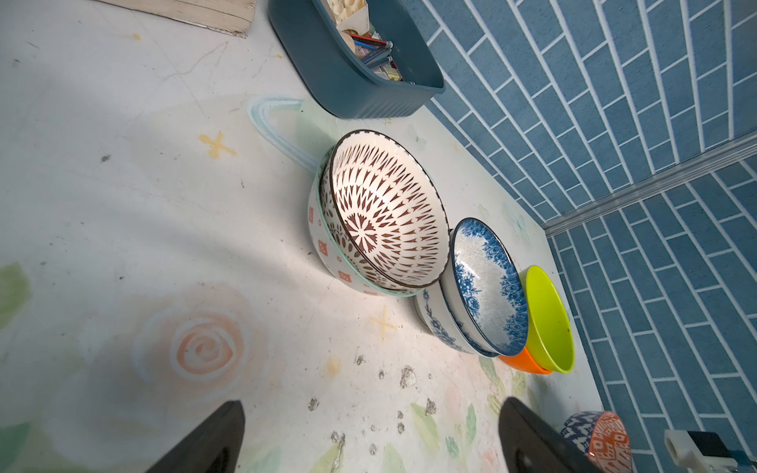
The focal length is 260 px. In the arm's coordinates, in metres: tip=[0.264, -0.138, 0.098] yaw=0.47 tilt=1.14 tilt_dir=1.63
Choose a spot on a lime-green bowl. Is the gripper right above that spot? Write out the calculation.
Lime-green bowl: pixel (550, 332)
Going straight down, the gripper lands at: (267, 406)
Error right in the picture ≈ 0.315 m
Error up in the picture ≈ 0.078 m
Picture right, in the arm's axes = (cos(yaw), sin(yaw)) = (cos(0.47), sin(0.47)) = (0.892, 0.453)
Picture up, in the arm's axes = (-sin(yaw), cos(yaw)) = (-0.453, 0.892)
Move = error right × picture right + error up × picture up = 0.315 × (0.892, 0.453) + 0.078 × (-0.453, 0.892) = (0.246, 0.212) m
Target = tip + move = (0.264, -0.138) + (0.246, 0.212) = (0.510, 0.074) m
Distance to move = √(0.246² + 0.212²) = 0.325 m
Lined up (within 0.02 m)? 0.325 ≥ 0.02, so no
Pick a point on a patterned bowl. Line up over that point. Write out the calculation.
Patterned bowl: pixel (385, 215)
Going straight down, the gripper lands at: (267, 406)
Error right in the picture ≈ 0.069 m
Error up in the picture ≈ 0.145 m
Picture right, in the arm's axes = (cos(yaw), sin(yaw)) = (cos(0.47), sin(0.47)) = (0.892, 0.453)
Picture up, in the arm's axes = (-sin(yaw), cos(yaw)) = (-0.453, 0.892)
Move = error right × picture right + error up × picture up = 0.069 × (0.892, 0.453) + 0.145 × (-0.453, 0.892) = (-0.004, 0.161) m
Target = tip + move = (0.264, -0.138) + (-0.004, 0.161) = (0.260, 0.023) m
Distance to move = √((-0.004)² + 0.161²) = 0.161 m
Already lined up (within 0.02 m)? 0.161 ≥ 0.02, so no
